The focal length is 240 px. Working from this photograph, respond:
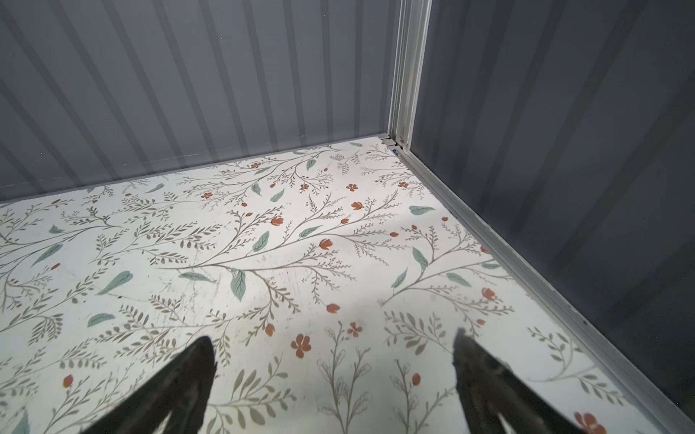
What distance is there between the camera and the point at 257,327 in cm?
21.3

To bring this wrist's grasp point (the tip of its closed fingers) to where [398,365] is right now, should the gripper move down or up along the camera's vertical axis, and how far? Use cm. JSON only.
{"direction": "down", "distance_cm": 6.1}

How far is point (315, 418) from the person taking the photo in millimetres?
165

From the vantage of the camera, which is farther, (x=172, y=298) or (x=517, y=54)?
(x=517, y=54)

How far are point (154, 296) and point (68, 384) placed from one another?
0.248ft

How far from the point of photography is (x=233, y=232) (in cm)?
30.2

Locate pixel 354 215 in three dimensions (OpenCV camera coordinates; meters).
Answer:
(0.025, 0.005, 0.313)

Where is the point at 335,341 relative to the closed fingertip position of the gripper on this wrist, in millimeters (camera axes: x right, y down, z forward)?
(2, 51, 108)

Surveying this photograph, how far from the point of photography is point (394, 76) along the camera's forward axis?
0.460 metres

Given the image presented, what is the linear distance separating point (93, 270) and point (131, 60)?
0.277m

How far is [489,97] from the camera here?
306mm

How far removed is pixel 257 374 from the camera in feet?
0.613

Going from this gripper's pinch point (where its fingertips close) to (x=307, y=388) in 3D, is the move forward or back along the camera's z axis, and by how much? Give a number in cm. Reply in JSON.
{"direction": "forward", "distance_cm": 8.4}

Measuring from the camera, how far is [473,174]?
1.182 ft

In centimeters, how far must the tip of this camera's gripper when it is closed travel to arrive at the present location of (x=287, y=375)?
11.8

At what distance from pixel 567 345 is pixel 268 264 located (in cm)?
26.8

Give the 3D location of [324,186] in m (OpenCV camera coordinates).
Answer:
(-0.015, -0.035, 0.362)

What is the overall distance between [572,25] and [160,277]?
449mm

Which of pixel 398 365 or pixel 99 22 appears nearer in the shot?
pixel 398 365

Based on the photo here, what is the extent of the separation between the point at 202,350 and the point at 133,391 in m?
0.161

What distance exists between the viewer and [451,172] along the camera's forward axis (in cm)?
40.7

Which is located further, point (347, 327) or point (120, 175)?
point (120, 175)

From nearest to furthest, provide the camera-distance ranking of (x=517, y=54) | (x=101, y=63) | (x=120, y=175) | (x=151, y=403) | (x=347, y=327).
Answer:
(x=151, y=403), (x=347, y=327), (x=517, y=54), (x=101, y=63), (x=120, y=175)

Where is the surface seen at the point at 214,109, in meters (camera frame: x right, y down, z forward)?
(-0.202, -0.162, 0.412)

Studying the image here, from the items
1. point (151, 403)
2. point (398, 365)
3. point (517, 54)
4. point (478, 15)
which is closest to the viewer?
point (151, 403)

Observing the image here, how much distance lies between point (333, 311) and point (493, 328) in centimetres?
13.6

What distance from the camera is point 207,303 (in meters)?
0.232
